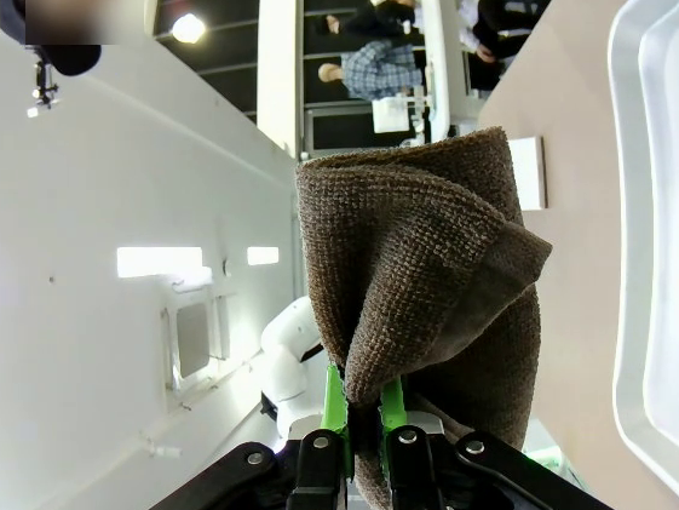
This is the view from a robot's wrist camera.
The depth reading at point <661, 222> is 0.290 metres.
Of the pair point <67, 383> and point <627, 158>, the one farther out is point <67, 383>.
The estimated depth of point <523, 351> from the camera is 0.145 metres.
